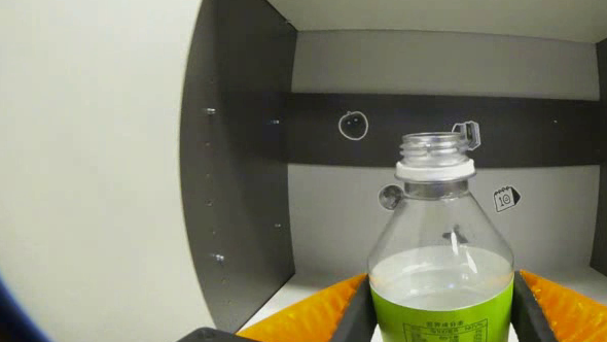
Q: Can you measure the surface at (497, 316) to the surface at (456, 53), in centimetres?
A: 43.0 centimetres.
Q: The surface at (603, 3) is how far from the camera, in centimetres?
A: 21.0 centimetres.
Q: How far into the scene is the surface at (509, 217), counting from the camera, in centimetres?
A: 40.2 centimetres.
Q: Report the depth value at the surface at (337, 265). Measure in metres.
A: 0.494 metres.
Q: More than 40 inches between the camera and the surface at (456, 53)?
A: Nope.
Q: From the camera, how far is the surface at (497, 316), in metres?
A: 0.103 metres.
